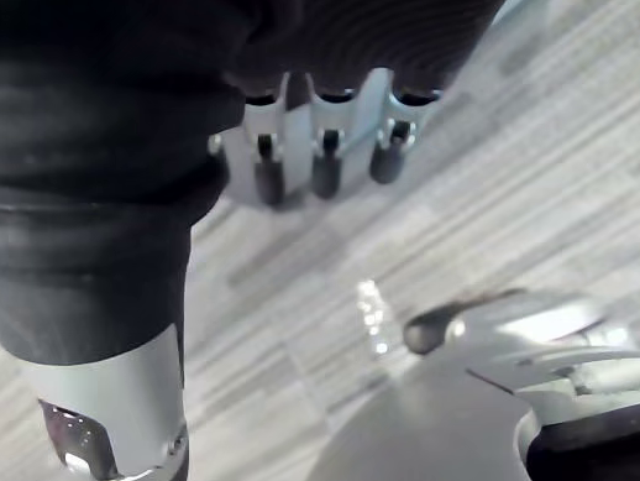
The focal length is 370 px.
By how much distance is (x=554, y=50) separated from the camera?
0.529m

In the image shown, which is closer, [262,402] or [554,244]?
[554,244]

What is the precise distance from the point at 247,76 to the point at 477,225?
1.819 feet

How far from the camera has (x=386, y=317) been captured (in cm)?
60.4

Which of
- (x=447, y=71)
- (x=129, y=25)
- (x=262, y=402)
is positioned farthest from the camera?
(x=262, y=402)

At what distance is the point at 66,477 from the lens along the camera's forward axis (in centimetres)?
85.2

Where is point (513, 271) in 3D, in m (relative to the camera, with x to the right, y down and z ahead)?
(0.277, 0.044, 0.539)

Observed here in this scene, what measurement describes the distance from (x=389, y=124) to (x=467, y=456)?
0.612ft

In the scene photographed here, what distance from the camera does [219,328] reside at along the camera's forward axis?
2.381 feet

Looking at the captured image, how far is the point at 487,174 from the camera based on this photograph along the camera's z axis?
55.5 cm

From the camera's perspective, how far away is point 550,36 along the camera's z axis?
531mm

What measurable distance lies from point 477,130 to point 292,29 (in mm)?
571

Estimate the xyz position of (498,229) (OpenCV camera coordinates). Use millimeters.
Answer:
(259, -17, 547)

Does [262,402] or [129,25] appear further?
[262,402]

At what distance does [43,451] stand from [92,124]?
1181mm

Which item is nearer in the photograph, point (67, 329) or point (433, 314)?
point (67, 329)

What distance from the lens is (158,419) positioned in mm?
71

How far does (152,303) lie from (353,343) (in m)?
0.590

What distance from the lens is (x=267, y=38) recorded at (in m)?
0.058

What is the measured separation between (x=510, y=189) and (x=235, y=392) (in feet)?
1.943

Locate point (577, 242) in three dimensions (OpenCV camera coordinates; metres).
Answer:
(0.350, 0.003, 0.512)

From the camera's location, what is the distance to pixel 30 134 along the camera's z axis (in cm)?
4.0

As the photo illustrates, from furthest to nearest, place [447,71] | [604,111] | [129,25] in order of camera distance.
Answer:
[604,111] → [447,71] → [129,25]
